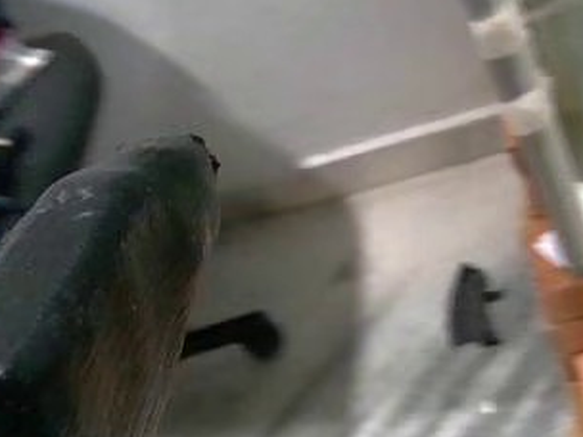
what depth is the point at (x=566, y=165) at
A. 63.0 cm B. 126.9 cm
A.
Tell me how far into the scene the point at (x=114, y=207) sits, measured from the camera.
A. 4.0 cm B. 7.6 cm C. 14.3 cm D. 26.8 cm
B.
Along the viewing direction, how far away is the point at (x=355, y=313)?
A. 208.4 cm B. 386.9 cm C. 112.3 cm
C.
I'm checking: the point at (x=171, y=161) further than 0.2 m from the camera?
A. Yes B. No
B.
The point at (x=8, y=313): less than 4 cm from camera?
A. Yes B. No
B.
